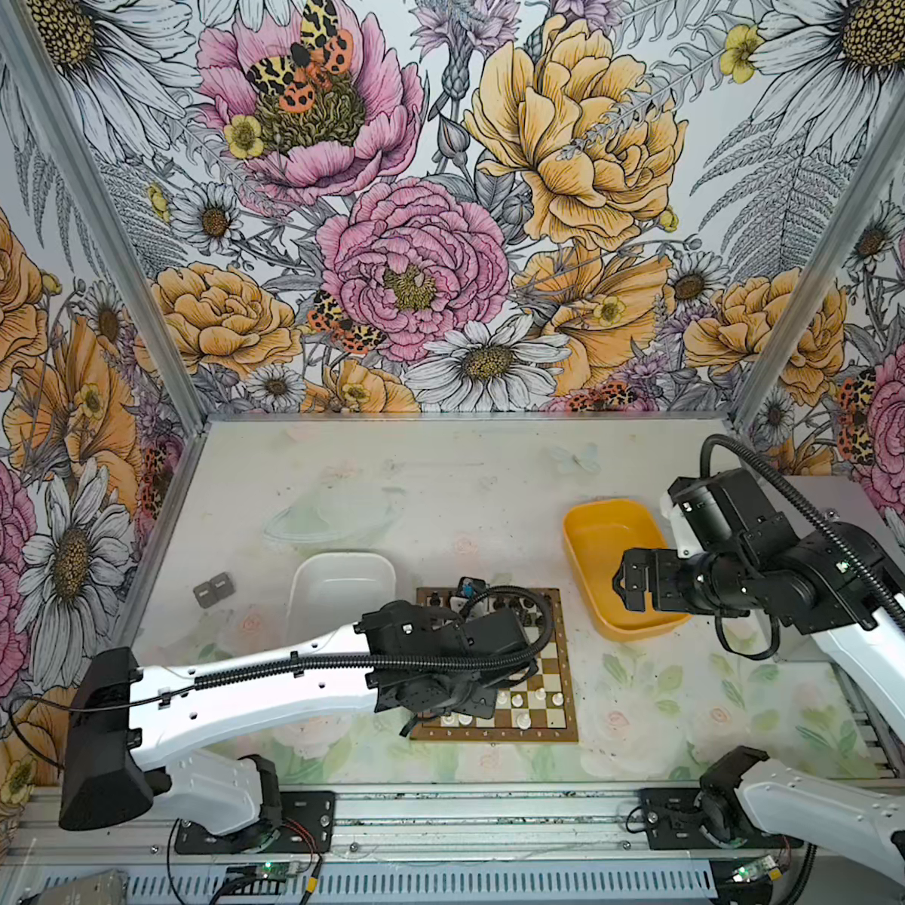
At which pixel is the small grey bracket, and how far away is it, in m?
(221, 586), 0.960 m
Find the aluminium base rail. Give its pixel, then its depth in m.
(375, 823), 0.766 m
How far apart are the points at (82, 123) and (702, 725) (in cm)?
126.7
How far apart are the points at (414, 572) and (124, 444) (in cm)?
56.5
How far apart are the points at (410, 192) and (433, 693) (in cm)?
78.0
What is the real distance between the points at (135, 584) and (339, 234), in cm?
71.9
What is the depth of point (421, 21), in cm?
76.6
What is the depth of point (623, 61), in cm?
79.7
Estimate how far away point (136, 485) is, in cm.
105.6
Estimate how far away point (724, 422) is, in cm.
126.9
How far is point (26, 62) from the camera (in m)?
0.758
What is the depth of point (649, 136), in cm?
86.8
